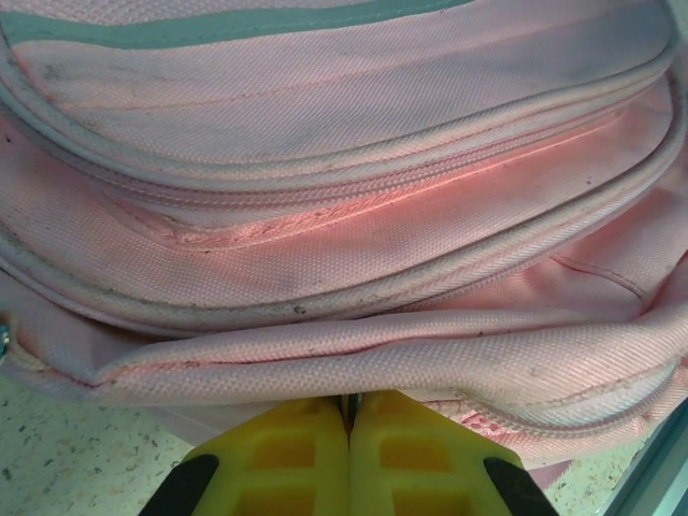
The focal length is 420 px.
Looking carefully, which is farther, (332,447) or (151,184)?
(151,184)

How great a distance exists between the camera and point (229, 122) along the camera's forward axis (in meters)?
0.097

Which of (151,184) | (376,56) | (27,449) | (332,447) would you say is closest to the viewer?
(332,447)

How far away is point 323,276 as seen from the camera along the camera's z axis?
9.0 cm

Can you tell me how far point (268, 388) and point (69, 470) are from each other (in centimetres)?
12.9

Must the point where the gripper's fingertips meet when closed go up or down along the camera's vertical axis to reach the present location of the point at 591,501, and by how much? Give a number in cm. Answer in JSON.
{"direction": "down", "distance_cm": 8.8}

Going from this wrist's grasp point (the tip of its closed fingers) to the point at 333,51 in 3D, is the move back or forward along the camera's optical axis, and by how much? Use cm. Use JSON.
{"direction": "forward", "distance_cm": 2.1}

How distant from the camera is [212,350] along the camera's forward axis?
0.262 feet

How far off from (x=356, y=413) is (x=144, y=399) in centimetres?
4.2

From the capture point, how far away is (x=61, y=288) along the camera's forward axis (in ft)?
0.296

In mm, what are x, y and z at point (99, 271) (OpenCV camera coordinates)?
(-53, 3, 90)

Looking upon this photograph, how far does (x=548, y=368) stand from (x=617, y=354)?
2.0cm

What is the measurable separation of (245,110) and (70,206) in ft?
0.148

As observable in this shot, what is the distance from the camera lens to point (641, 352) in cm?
9.5

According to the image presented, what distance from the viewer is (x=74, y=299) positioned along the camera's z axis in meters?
0.090

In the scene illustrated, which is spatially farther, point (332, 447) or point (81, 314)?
point (81, 314)

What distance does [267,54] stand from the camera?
0.108 meters

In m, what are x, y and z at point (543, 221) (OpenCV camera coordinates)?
(0.052, -0.009, 0.108)

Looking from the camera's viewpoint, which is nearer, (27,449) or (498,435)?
(498,435)

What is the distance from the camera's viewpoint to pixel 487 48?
128 millimetres

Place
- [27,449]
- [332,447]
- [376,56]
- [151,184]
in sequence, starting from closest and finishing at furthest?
[332,447], [151,184], [376,56], [27,449]

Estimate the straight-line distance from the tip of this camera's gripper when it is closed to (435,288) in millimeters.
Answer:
34

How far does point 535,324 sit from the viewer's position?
0.298ft

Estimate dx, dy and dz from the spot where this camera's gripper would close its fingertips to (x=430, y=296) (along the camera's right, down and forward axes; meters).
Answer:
(0.019, -0.025, 0.003)

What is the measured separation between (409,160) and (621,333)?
6.3cm

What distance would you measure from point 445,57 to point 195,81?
0.233 feet

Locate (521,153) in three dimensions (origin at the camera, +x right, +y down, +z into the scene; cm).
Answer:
(5.1, -3.0, 12.0)
